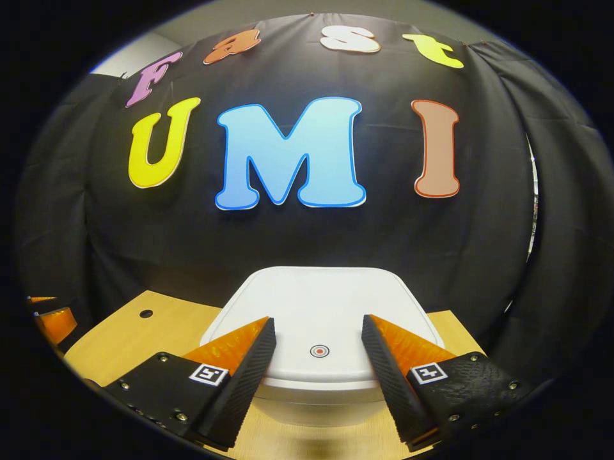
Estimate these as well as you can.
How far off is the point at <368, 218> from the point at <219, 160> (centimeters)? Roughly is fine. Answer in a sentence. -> It's about 39 cm.
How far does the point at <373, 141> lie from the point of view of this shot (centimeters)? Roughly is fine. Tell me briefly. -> Somewhere near 39 cm.
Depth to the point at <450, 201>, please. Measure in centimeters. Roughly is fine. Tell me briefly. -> Somewhere near 42 cm.
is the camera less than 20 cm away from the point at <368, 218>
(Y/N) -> N.
